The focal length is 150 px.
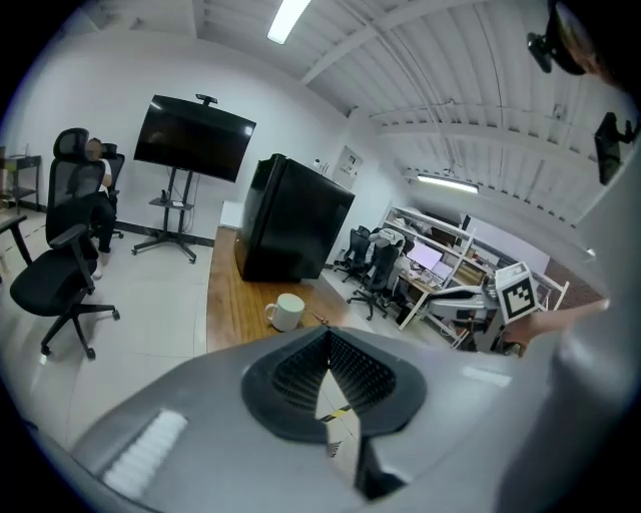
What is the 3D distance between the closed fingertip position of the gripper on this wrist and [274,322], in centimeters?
36.9

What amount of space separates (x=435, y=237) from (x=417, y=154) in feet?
9.236

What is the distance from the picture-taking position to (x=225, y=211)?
1197 mm

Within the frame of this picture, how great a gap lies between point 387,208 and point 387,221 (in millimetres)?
320

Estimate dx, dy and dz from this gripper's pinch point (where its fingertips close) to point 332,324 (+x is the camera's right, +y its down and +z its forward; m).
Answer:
(0.029, 0.210, 0.438)

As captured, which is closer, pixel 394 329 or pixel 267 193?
pixel 267 193

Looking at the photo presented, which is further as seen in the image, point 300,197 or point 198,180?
point 198,180

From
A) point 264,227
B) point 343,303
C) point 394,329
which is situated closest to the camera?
point 264,227

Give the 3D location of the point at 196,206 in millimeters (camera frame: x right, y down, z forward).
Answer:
(-1579, -613, 1534)

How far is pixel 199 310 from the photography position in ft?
3.352

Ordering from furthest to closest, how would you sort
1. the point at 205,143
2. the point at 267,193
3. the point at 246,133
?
the point at 246,133 → the point at 205,143 → the point at 267,193

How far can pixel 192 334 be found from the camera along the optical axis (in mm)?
818

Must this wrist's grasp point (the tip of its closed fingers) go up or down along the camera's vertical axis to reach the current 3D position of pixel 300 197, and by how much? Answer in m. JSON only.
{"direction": "up", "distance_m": 0.261}

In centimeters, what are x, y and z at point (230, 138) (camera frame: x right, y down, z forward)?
(-94.3, -120.7, 118.7)

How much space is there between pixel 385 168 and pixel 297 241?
3.171 metres

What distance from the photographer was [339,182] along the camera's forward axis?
7.481ft

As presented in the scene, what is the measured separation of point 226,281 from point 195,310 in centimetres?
92.4

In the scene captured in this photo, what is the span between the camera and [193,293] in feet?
3.707

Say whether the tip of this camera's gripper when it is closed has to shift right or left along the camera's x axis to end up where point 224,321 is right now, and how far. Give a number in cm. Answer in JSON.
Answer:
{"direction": "left", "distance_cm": 28.1}

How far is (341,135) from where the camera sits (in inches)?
78.85

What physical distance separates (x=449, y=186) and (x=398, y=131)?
2183mm

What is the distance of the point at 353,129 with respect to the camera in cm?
201.1

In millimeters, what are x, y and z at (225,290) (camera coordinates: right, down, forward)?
(-336, 120, 468)

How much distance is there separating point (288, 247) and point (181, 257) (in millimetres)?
1761

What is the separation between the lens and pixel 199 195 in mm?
1496

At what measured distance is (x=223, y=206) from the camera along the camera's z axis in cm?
131.1

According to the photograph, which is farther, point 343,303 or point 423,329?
point 423,329
